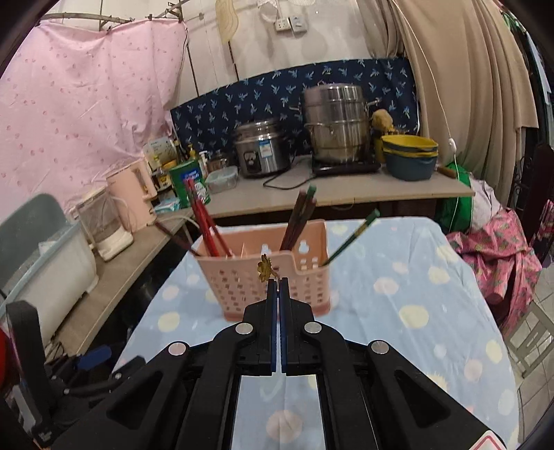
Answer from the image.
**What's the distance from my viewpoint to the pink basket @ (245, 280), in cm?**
29.0 cm

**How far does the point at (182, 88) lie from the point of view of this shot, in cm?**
107.4 cm

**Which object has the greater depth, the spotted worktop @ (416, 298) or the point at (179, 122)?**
the point at (179, 122)

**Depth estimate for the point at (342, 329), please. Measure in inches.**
11.8 in

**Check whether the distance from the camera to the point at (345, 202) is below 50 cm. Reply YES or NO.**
NO

